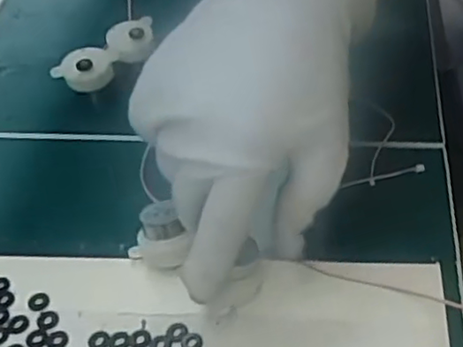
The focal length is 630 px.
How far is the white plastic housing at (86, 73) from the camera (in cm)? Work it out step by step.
Edges: (50, 71), (115, 71)
Real size ≈ 4.4 cm
Apparent size = 115 − 50 = 65 px
Distance from the camera = focal length × real size ÷ apparent size = 630 × 4.4 ÷ 65 = 42.6 cm
